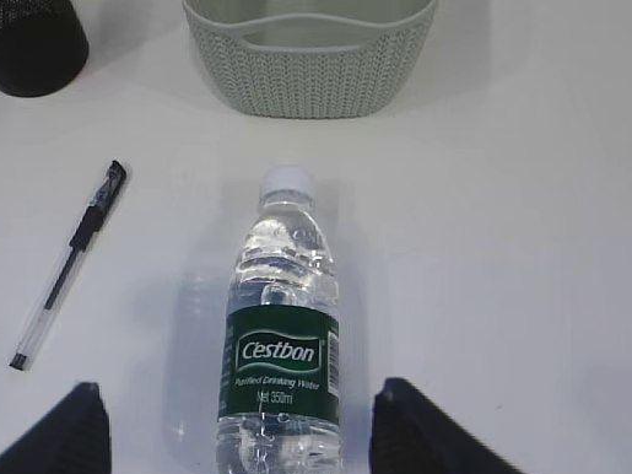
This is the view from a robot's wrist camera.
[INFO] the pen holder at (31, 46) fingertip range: 0.37 m.
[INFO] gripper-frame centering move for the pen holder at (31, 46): Left by 0.13 m, up by 0.04 m.
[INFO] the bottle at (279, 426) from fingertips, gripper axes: Right by 0.02 m, down by 0.10 m, forward by 0.12 m.
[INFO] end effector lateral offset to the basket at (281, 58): Right by 0.03 m.
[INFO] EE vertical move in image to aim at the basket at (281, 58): Up.
